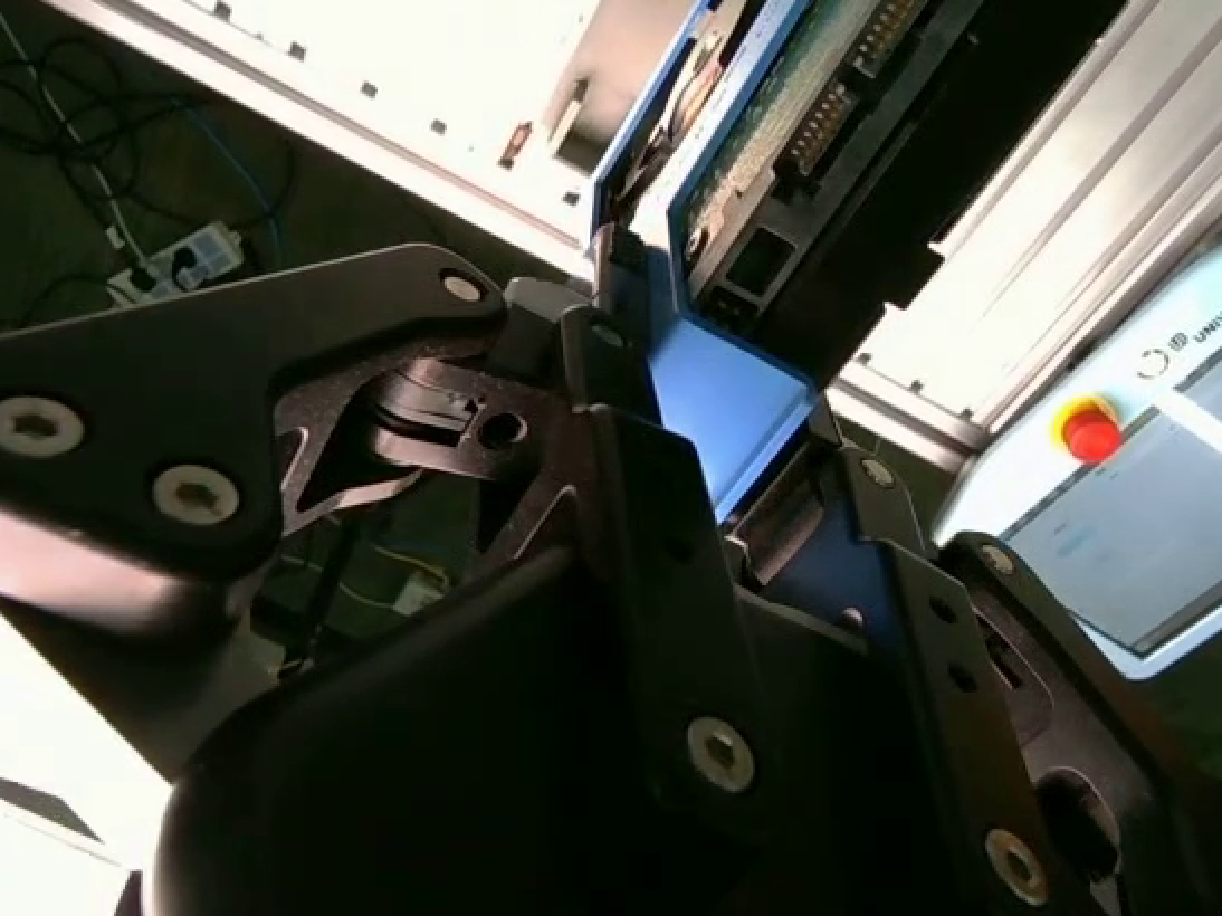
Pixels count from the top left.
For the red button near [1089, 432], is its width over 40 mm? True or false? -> false
